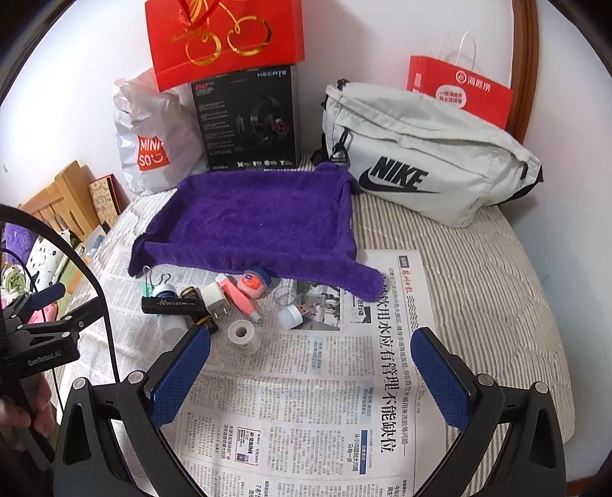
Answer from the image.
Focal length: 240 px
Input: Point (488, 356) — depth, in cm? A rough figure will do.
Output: The camera is 21 centimetres from point (488, 356).
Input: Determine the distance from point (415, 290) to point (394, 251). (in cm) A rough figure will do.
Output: About 7 centimetres.
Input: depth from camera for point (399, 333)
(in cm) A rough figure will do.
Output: About 24 centimetres.
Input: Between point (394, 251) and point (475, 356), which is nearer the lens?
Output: It's point (475, 356).
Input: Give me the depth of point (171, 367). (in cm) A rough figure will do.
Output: I'd say 7 centimetres.
